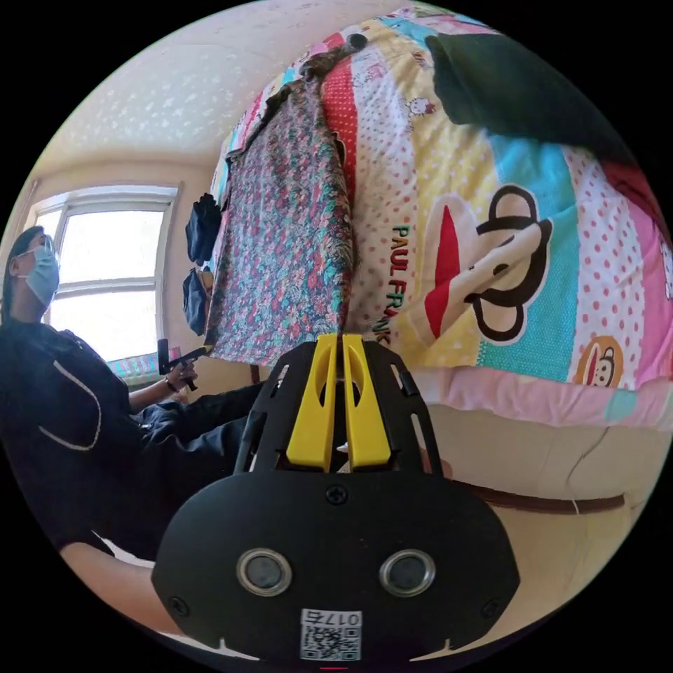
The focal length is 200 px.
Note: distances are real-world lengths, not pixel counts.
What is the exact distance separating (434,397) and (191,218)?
4.094 feet

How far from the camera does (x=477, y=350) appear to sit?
0.499 feet

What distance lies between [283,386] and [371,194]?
0.257 metres

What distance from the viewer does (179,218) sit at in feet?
3.408

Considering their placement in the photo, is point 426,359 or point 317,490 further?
point 426,359

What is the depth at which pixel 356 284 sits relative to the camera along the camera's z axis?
8.99 inches

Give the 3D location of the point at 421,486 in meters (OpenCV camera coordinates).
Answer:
(0.024, 0.041, 0.044)

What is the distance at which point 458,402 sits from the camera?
0.554ft

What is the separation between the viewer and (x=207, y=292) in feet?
2.371

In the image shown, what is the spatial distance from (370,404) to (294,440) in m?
0.033

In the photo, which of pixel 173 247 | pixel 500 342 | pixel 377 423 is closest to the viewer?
pixel 377 423

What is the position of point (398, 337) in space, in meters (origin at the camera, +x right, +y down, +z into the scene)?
(0.062, -0.005, 0.191)

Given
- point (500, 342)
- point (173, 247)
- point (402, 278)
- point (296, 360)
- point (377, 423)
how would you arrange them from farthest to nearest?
point (173, 247), point (402, 278), point (500, 342), point (296, 360), point (377, 423)

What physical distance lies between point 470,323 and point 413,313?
5.4 cm

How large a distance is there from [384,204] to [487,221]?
0.123 m

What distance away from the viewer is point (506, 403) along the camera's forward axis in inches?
5.36

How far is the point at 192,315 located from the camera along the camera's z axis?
2.464 ft

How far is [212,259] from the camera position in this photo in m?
0.801

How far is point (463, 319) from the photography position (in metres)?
0.154

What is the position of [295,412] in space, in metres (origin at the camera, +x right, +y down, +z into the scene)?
(-0.016, 0.028, 0.073)

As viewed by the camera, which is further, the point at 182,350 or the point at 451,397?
the point at 182,350

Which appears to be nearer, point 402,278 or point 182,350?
point 402,278

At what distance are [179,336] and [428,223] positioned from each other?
5.784 feet
